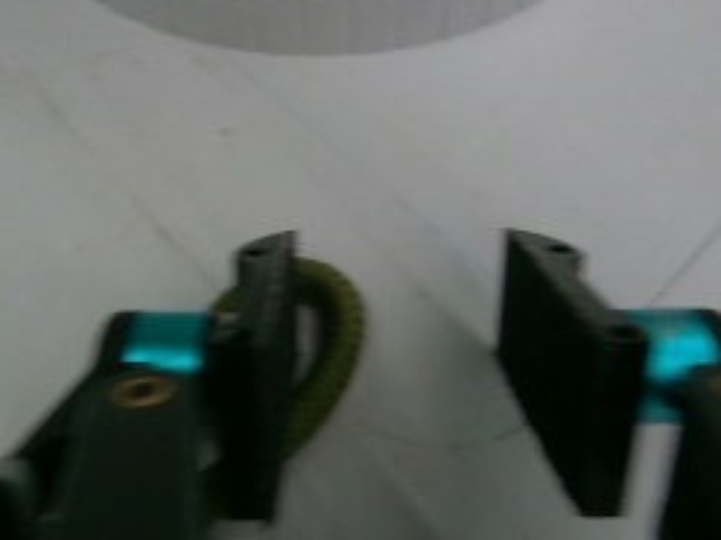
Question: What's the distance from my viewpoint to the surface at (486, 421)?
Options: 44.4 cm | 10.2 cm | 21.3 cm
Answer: 10.2 cm

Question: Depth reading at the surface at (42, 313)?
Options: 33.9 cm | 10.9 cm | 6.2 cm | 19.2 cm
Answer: 10.9 cm

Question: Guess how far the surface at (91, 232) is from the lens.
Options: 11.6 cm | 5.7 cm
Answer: 11.6 cm

